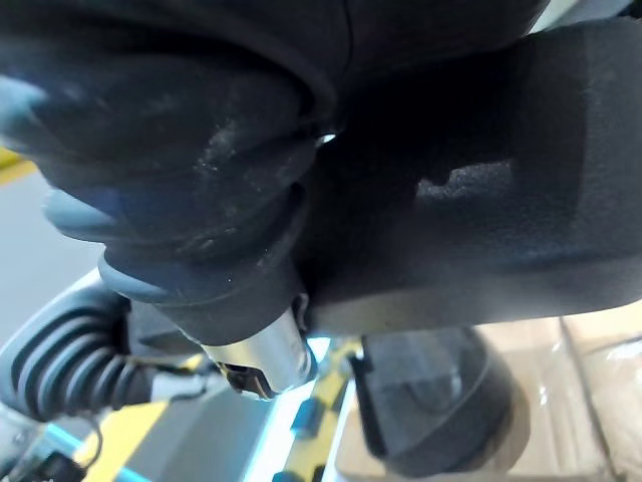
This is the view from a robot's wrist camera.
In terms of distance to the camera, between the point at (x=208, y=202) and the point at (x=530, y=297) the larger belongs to the point at (x=530, y=297).
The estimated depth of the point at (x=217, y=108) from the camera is 5cm.
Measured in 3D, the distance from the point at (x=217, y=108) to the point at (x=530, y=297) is 9cm.
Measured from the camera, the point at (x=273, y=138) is 6cm away.
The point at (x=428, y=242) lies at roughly 8cm from the camera.
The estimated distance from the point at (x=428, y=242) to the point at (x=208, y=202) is 5cm.
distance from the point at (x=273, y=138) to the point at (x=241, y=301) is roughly 4cm
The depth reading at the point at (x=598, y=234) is 7cm.
